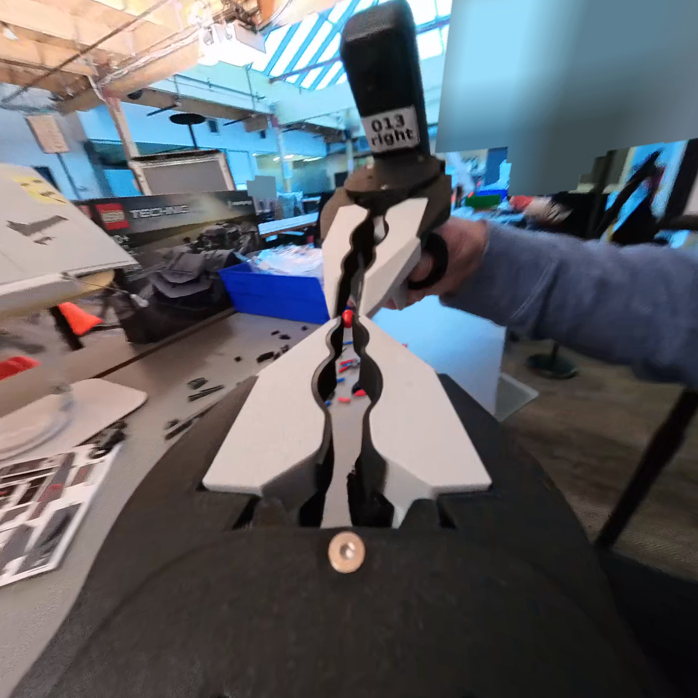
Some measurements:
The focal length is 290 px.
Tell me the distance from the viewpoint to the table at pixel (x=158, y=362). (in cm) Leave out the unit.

51.7

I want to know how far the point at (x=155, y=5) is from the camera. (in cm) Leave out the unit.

347.7

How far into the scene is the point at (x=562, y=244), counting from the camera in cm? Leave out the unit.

27.1

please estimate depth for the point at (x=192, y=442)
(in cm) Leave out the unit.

7.3

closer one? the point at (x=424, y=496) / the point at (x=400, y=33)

point at (x=424, y=496)

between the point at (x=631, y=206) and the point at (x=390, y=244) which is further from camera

point at (x=631, y=206)

